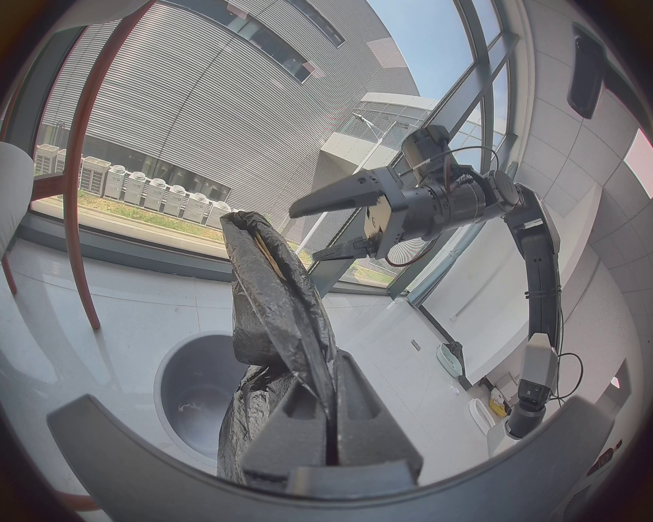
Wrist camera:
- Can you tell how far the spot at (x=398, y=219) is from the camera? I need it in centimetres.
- 14.1cm.
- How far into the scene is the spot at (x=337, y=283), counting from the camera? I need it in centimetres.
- 135.0cm.
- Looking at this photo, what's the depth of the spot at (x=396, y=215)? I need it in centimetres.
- 13.5cm.
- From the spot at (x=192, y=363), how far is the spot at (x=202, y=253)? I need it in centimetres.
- 52.1cm.
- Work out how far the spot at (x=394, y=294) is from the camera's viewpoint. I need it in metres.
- 2.199m.
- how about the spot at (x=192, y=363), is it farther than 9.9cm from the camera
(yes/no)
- Yes.
